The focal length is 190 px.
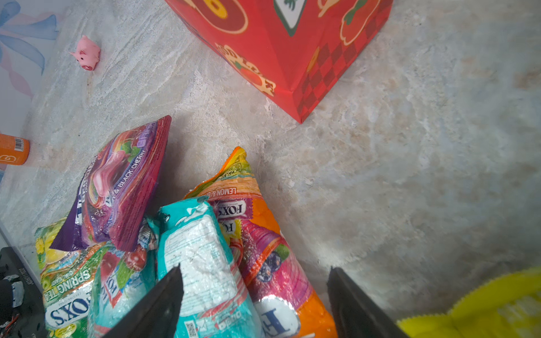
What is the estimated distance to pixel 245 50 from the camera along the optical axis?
0.401 feet

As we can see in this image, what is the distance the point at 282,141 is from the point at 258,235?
0.288 feet

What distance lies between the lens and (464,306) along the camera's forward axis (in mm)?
119

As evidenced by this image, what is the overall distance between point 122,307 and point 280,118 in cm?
20.5

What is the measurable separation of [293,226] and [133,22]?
0.392 metres

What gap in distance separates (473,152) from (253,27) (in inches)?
6.70

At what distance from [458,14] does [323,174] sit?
15.6 cm

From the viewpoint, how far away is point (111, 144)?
206 mm

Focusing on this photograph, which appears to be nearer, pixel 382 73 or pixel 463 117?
pixel 463 117

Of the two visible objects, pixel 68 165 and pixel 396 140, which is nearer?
pixel 396 140

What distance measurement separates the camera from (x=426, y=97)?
16.1 centimetres

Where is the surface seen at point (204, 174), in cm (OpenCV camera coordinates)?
(-7.7, 0.6, 21.4)

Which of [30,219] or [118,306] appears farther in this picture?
[30,219]

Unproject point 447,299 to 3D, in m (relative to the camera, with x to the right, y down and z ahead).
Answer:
(0.120, 0.083, 0.139)

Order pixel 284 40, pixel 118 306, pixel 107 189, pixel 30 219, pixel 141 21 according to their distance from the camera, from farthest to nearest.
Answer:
pixel 30 219 > pixel 141 21 > pixel 107 189 > pixel 118 306 > pixel 284 40

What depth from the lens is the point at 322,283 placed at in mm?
162

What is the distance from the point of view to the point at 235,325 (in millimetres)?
127

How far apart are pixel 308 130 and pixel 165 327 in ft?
0.543

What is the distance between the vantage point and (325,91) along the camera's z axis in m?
0.179

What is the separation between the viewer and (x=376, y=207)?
159mm

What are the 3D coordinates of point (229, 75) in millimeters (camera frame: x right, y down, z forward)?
(-50, -103, 223)

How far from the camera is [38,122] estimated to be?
0.357 meters

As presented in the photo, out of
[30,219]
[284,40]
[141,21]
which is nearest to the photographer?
[284,40]
